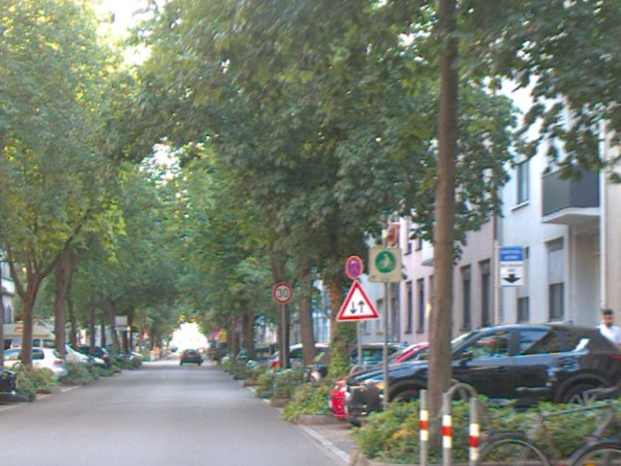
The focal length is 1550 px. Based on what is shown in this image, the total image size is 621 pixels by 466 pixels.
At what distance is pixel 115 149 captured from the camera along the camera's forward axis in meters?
30.1

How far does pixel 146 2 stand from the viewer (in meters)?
18.0

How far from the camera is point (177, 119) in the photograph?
30.1m

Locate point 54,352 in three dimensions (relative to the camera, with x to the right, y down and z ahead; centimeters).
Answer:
(-1032, 460, 6208)

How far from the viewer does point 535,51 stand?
48.7 ft

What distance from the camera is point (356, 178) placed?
2860 cm

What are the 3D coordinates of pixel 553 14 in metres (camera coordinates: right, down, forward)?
(2.40, -2.05, 15.47)

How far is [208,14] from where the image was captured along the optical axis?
17.9 meters

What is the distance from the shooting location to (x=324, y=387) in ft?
95.7

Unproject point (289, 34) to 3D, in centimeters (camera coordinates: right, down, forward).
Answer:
(-22, -201, 1661)

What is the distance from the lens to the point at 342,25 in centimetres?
1921

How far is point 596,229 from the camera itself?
34.1m
